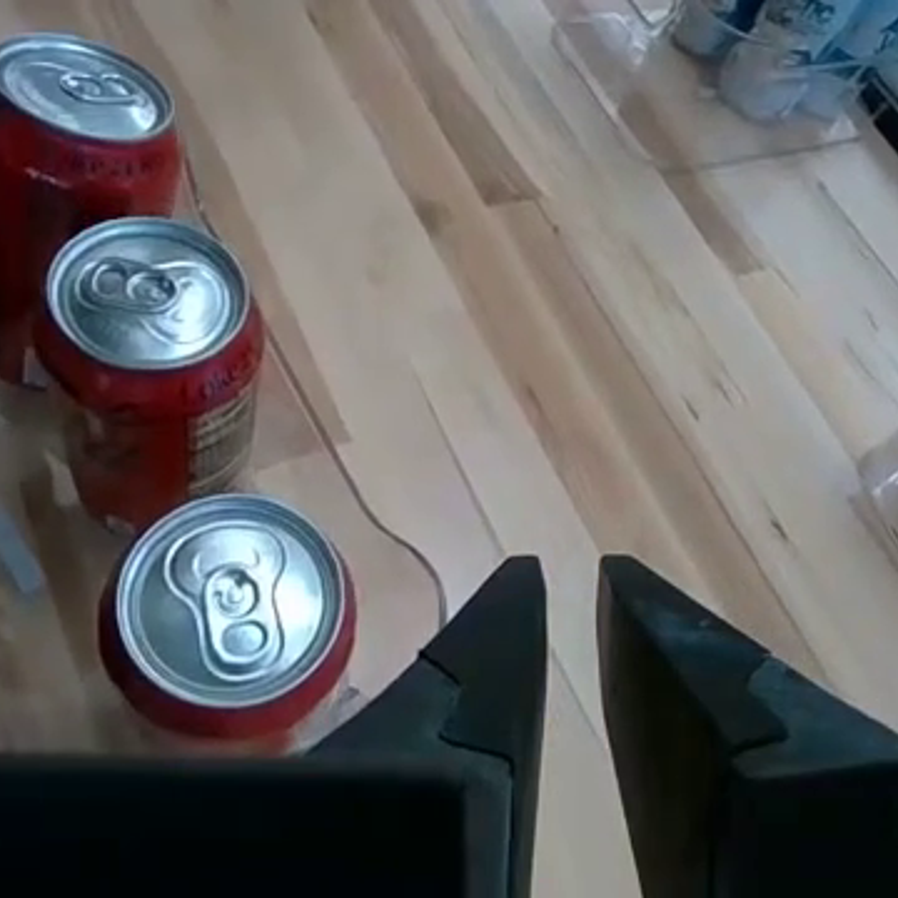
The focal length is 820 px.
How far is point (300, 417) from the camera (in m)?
0.369
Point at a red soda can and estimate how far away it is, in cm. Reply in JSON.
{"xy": [148, 328], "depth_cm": 22.5}
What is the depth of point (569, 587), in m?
0.368
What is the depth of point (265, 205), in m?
0.419
